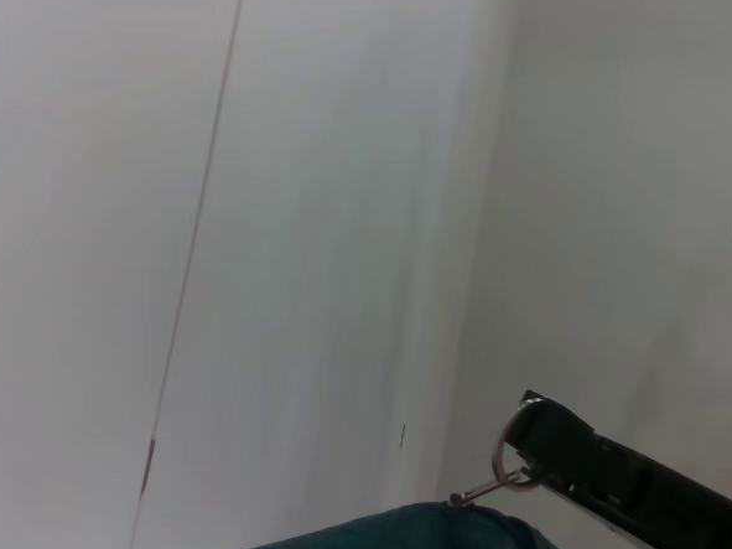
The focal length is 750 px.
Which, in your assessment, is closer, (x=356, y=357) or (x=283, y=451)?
(x=283, y=451)

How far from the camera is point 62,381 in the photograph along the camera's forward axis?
0.511 metres

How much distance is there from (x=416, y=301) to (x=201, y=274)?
2.238 ft

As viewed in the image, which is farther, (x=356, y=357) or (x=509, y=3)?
(x=509, y=3)

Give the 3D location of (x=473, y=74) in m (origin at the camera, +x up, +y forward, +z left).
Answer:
(0.376, 1.437, -0.202)

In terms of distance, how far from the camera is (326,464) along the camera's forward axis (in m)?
0.995

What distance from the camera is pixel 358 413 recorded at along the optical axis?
1.089 metres

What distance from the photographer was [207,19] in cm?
61.2

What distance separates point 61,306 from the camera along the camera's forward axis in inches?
19.70

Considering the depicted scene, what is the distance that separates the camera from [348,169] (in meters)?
0.925

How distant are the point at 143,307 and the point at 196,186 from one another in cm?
11.3

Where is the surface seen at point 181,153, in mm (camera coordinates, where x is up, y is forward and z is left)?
(97, 602, 147)

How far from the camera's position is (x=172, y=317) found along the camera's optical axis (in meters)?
0.622

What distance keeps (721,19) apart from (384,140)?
1.037 m

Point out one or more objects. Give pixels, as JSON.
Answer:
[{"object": "ring", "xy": [510, 464]}]

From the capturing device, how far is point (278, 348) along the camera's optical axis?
2.662 feet

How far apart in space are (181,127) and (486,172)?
115.7 cm

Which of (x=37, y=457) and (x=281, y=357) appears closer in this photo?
(x=37, y=457)
